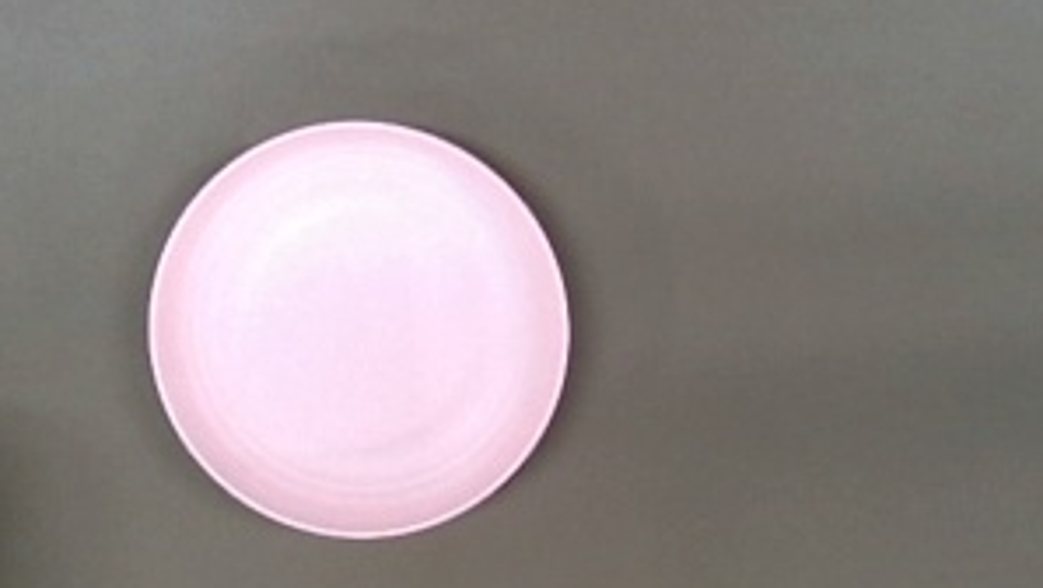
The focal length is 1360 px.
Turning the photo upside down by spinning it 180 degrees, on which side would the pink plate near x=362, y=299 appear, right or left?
right

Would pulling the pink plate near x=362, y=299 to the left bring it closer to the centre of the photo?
no

